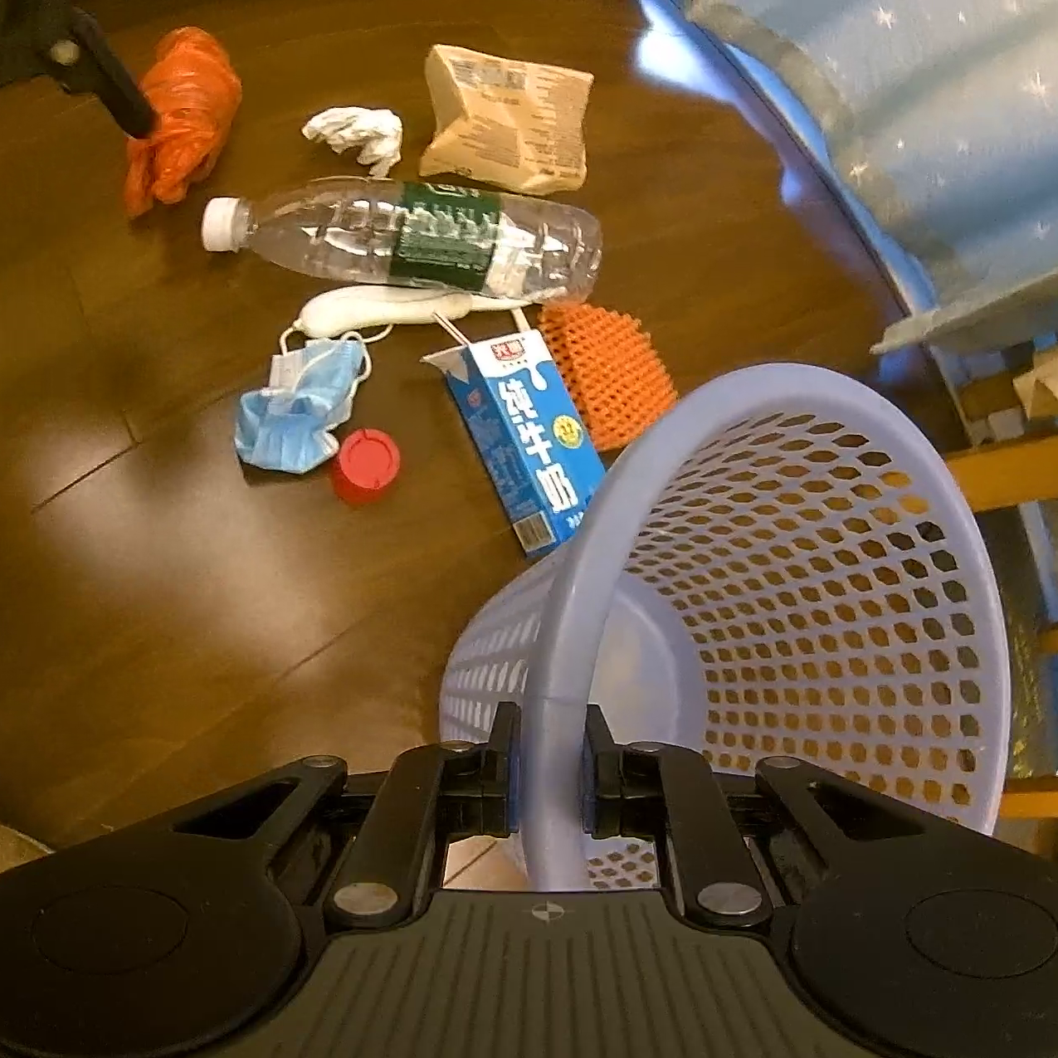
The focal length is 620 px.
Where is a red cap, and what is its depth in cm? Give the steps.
Position in the image: (366, 463)
Edges: (339, 496), (387, 435)
Size in the image = √((387 − 339)² + (496 − 435)²) = 78 px
Actual size ≈ 3.9 cm
Distance from the camera = focal length × actual size / size in the image = 620 × 3.9 / 78 = 31.0 cm
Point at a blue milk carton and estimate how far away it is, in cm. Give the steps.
Position in the image: (509, 392)
Edges: (481, 457), (575, 408)
Size in the image = √((575 − 481)² + (457 − 408)²) = 106 px
Actual size ≈ 5.9 cm
Distance from the camera = focal length × actual size / size in the image = 620 × 5.9 / 106 = 34.5 cm
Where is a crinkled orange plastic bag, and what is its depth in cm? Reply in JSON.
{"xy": [163, 171], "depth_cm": 23.1}
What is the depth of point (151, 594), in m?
0.260
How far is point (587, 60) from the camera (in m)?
0.460
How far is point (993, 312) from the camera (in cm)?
36.9
